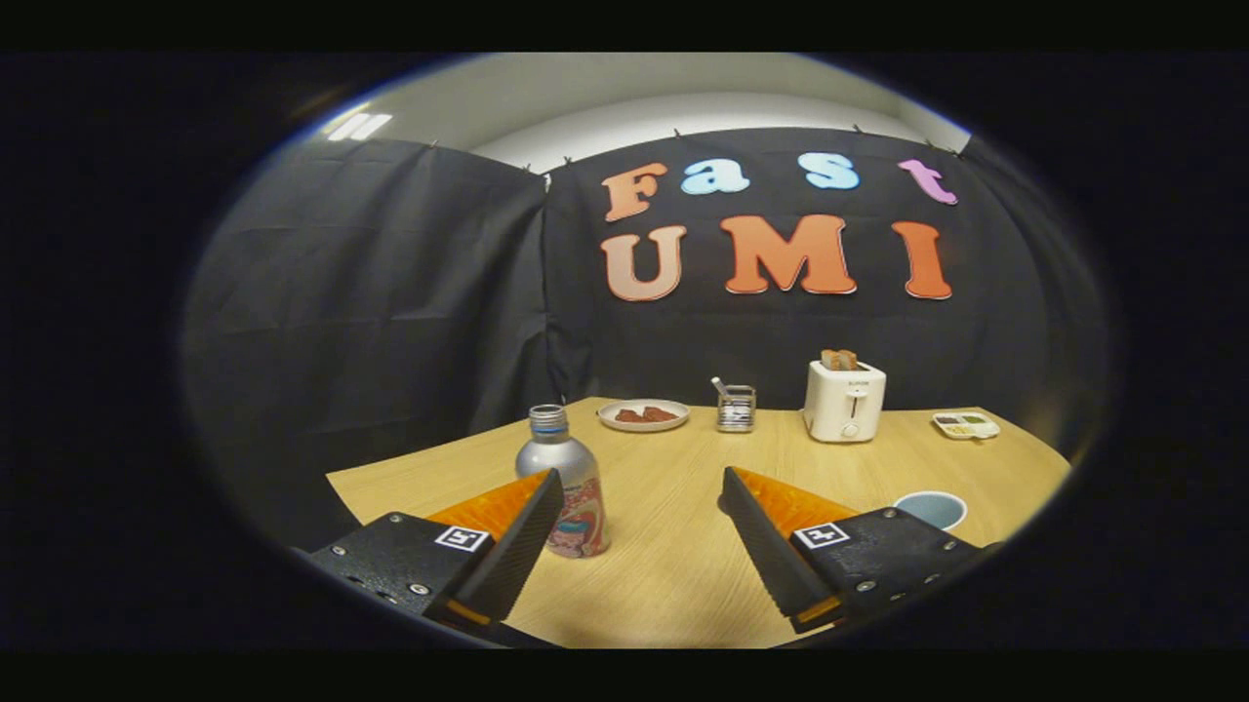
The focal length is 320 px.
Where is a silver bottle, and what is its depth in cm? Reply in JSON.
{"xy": [552, 449], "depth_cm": 24.0}
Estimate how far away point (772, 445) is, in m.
0.542
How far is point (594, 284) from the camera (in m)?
1.286
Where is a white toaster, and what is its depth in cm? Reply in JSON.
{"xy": [843, 406], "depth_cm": 48.5}
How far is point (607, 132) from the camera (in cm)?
115.7
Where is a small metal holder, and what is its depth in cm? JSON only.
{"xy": [735, 406], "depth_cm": 63.7}
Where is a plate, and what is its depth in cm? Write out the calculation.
Location: (652, 403)
Edges: (598, 415), (688, 415)
Apparent span = 688 − 598 = 90 px
Actual span ≈ 22.1 cm
Depth = focal length × actual span ÷ apparent span = 320 × 22.1 ÷ 90 = 78.6 cm
